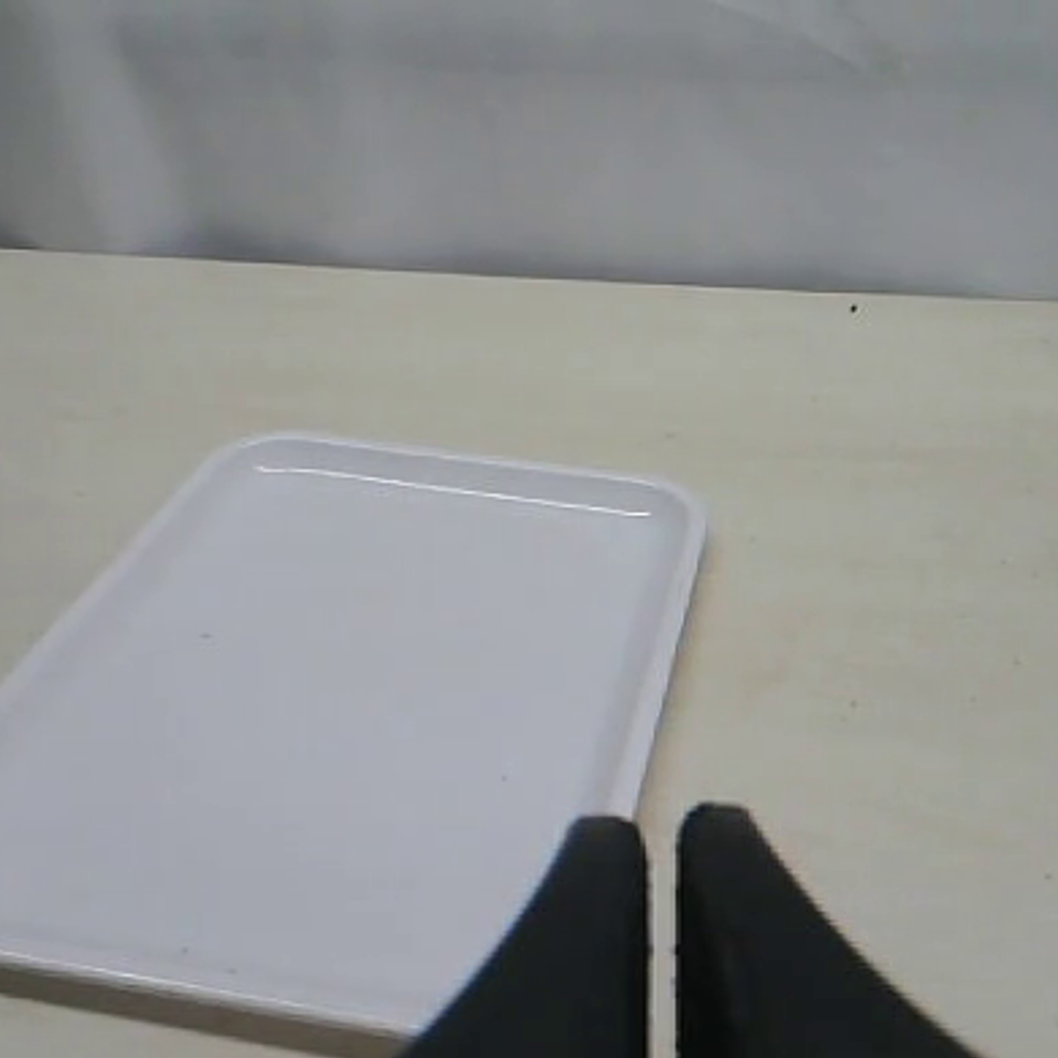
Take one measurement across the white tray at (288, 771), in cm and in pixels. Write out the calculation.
True size ≈ 19.6 cm
Opposite edges: (17, 670), (640, 779)
Size in pixels = √((640 - 17)² + (779 - 670)²) = 632 px
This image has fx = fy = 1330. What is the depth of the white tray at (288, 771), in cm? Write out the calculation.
Depth = focal length · true size / size in pixels = 1330 · 19.6 / 632 = 41.2 cm
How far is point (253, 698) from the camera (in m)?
0.419
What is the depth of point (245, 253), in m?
0.713
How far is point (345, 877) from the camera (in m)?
0.361
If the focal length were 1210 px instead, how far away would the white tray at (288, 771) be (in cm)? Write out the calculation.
Depth = focal length · true size / size in pixels = 1210 · 19.6 / 632 = 37.5 cm
